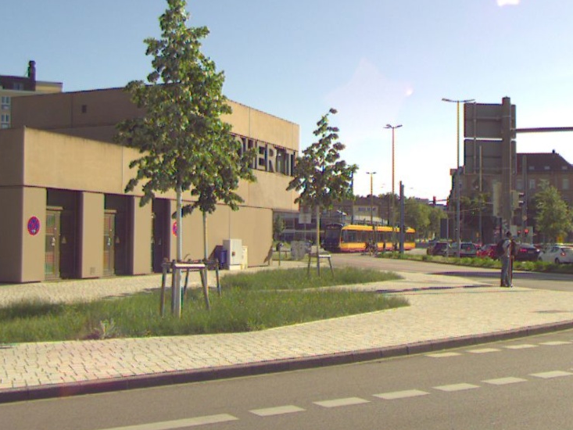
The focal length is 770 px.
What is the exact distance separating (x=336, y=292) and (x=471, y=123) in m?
11.7

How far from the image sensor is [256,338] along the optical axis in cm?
1051

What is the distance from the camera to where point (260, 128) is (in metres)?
39.0

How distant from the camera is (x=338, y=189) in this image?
26.4 meters

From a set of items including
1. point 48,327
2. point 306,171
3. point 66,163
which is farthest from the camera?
point 306,171

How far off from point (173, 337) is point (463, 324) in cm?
444

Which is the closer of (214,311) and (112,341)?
(112,341)

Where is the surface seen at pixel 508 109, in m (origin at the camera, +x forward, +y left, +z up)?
(26.90, -7.67, 3.54)

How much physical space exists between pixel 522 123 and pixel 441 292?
31.1 feet

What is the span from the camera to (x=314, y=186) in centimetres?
2625

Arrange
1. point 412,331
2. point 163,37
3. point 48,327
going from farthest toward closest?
point 163,37 → point 48,327 → point 412,331

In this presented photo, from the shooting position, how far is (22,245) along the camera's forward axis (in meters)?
23.0

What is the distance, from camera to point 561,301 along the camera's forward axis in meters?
16.7

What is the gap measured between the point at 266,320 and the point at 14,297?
7.44 meters

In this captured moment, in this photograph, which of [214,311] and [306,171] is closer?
[214,311]

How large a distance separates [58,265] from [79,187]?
2.60 m

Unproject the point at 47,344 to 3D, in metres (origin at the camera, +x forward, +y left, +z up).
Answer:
(9.97, 3.12, -1.63)

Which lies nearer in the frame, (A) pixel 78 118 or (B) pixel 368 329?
(B) pixel 368 329

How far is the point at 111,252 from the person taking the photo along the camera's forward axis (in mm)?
27800

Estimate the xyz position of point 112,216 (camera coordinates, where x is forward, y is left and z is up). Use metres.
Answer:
(27.95, 6.35, -0.07)

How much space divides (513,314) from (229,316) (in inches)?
195

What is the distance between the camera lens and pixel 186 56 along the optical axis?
13.8 m

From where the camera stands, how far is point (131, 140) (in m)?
13.6
